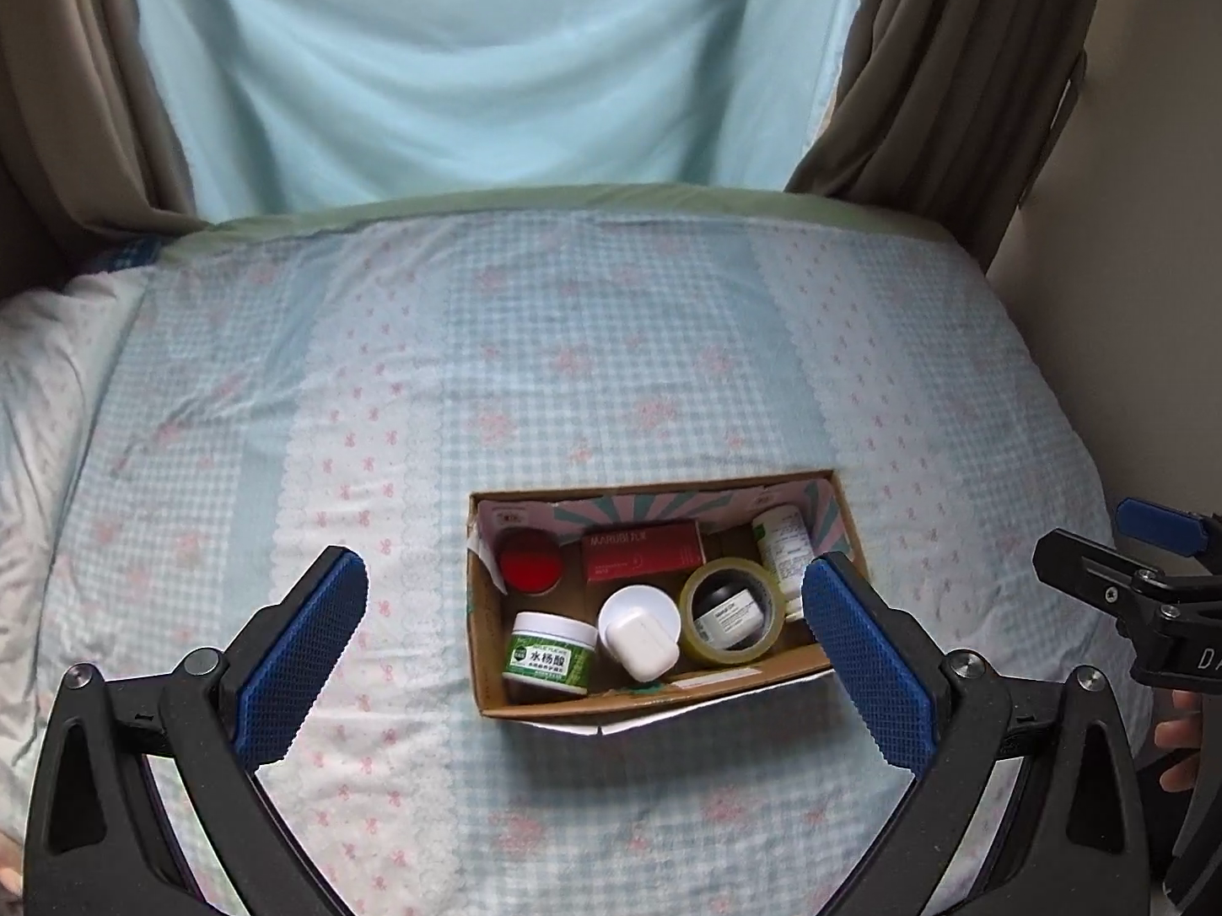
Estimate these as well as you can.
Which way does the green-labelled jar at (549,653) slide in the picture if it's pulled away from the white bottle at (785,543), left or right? Left
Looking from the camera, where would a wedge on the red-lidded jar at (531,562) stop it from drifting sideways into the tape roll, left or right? Right
